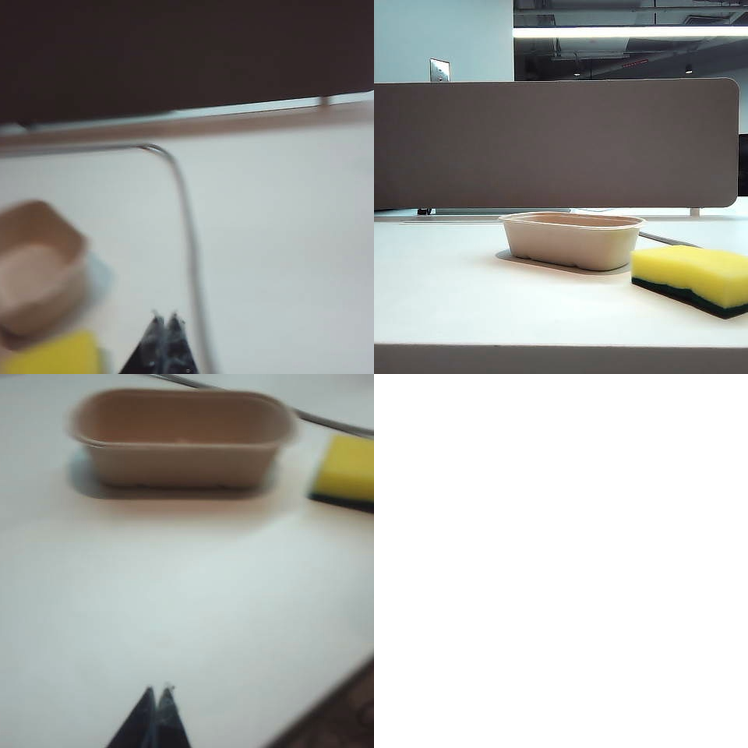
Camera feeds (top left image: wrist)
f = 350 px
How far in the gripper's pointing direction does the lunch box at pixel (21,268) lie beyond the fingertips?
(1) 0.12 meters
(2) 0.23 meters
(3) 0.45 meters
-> (2)
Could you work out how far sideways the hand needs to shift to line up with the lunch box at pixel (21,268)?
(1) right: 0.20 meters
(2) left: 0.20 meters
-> (2)
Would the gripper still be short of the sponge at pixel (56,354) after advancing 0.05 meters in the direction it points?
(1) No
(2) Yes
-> (2)
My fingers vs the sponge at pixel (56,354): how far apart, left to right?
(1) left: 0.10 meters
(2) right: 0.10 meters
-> (1)
